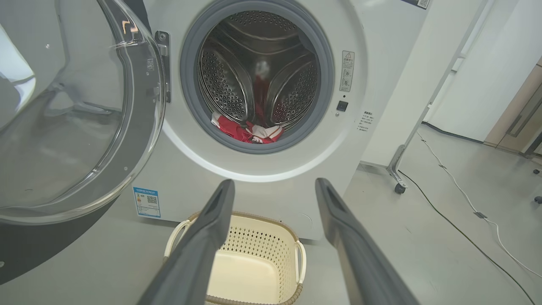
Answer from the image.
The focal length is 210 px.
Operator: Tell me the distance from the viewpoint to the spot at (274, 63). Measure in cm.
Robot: The depth is 70.8 cm.
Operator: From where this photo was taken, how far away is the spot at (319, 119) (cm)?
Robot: I'd estimate 47.5 cm.
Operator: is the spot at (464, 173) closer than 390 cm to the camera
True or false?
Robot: true
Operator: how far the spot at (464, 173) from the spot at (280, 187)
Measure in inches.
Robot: Estimated: 76.0 in.
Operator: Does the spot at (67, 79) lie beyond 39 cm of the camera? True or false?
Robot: false
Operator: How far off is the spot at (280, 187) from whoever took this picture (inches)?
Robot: 21.6 in.
